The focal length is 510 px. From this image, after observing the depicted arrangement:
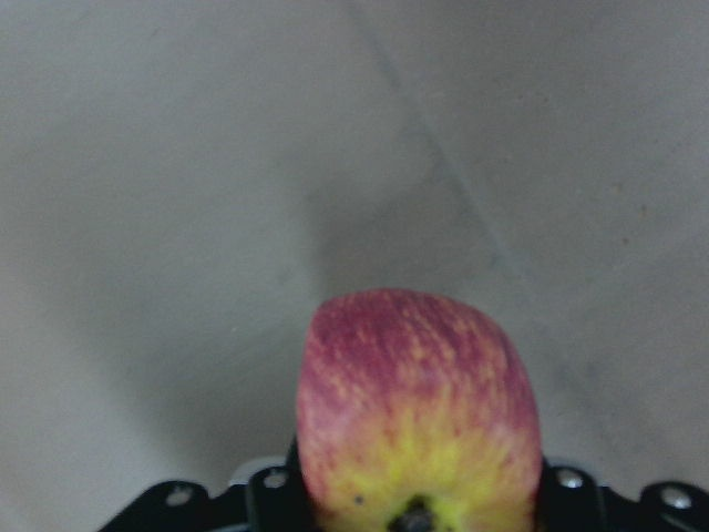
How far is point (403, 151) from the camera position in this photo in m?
0.181

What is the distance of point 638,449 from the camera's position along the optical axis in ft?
0.634

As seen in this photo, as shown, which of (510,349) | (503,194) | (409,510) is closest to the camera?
(409,510)

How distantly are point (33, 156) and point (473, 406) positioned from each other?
0.174m

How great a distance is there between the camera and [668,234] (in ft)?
0.601

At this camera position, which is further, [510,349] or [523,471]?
[510,349]

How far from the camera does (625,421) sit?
0.192 metres

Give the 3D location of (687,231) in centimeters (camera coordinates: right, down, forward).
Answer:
(11.7, -1.2, 18.3)

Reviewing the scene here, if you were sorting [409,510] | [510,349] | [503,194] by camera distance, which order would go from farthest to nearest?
[503,194] > [510,349] > [409,510]

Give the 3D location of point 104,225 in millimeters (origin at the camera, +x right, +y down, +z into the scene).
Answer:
(-93, -14, 186)

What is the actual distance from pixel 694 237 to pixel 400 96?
117 mm

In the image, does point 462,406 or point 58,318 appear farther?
point 58,318

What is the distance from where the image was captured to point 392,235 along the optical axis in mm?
184

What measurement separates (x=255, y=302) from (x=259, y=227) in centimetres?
2.7

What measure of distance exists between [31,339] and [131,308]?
1.59 inches

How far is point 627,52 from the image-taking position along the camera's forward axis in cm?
17.6

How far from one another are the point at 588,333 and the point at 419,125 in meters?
0.097

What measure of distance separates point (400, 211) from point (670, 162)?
0.097 metres

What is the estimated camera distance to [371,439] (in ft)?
0.344

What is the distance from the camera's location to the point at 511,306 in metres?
0.187

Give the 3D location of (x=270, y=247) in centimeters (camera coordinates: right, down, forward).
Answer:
(-3.2, -0.6, 18.6)

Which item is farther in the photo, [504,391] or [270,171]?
[270,171]

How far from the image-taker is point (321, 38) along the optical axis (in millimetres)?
176
